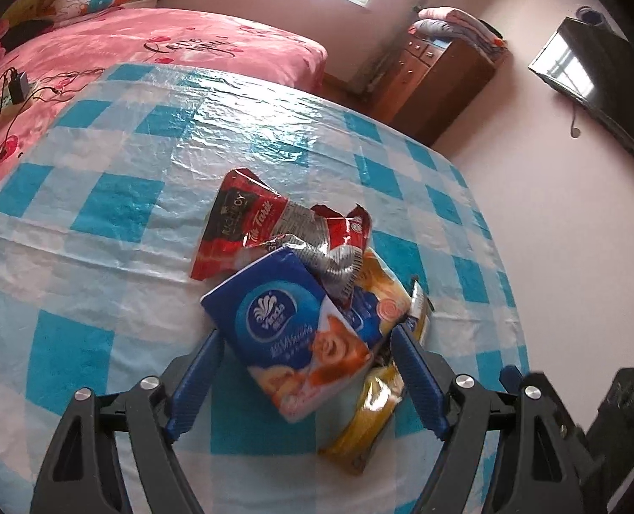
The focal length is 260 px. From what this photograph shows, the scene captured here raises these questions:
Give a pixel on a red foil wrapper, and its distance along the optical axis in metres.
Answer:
(244, 222), 0.145 metres

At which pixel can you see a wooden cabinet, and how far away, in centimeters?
(434, 78), 104.3 centimeters

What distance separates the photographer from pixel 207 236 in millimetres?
141

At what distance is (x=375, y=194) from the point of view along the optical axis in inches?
10.05

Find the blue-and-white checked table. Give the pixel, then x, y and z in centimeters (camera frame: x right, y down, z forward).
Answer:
(99, 307), at (-11.9, 2.7, 10.3)

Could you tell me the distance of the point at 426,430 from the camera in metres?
0.146

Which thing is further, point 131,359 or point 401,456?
point 401,456

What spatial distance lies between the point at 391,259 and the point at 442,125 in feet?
4.817

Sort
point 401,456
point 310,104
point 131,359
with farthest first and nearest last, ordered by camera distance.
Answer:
point 310,104 > point 401,456 > point 131,359

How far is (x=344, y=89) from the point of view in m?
2.061

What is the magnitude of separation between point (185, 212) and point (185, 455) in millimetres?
147

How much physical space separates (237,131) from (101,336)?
0.210 meters

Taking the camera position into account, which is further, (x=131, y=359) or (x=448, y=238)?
(x=448, y=238)

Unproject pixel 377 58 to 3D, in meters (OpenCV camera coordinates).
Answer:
(0.549, -1.754, 1.761)

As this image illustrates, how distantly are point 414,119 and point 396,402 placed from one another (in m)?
1.537

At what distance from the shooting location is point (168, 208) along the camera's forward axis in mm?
153

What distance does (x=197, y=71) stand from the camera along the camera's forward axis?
26.3cm

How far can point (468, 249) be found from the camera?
0.291 meters

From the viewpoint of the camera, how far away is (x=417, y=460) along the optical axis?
0.428ft

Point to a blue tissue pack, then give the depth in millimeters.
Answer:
[286, 336], 114 millimeters

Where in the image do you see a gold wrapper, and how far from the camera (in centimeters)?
(371, 413), 12.3 centimeters

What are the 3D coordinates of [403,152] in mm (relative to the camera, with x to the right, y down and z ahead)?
(128, -156, 349)

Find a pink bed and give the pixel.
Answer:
(99, 48)
